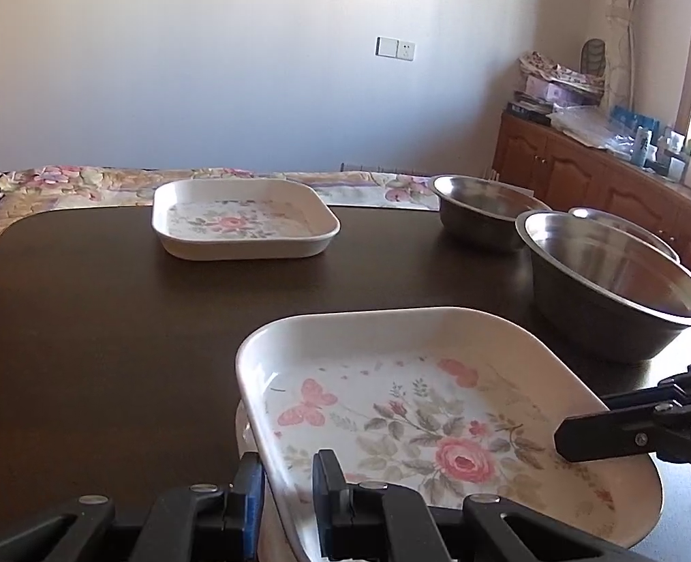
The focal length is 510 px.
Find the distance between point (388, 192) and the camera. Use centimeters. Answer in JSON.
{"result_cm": 146.3}
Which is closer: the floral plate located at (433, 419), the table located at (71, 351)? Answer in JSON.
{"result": "floral plate"}
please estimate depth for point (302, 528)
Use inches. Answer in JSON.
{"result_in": 5.2}
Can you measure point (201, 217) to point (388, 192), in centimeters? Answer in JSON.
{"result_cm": 107.7}
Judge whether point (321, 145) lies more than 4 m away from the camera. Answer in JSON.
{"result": false}
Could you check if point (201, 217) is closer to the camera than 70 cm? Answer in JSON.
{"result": true}
